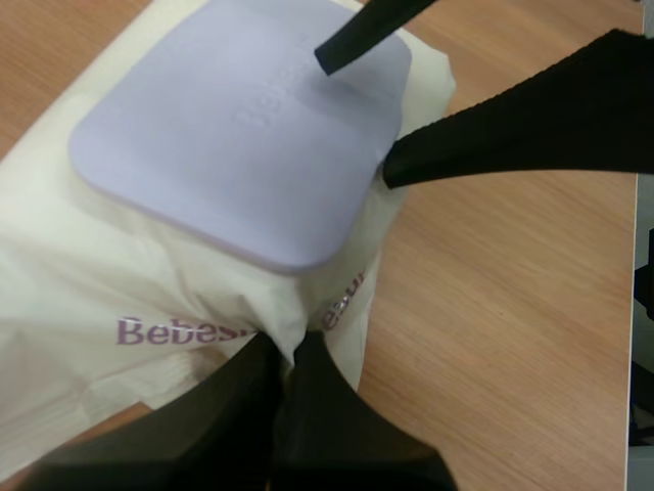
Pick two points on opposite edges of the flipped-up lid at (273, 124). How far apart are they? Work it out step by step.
Real size ≈ 7.7 cm
Opposite edges: (142, 59), (374, 174)
Size in pixels = √((374 − 142)² + (174 − 59)²) = 259 px
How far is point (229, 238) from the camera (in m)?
0.096
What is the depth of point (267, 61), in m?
0.122
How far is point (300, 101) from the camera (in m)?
0.117
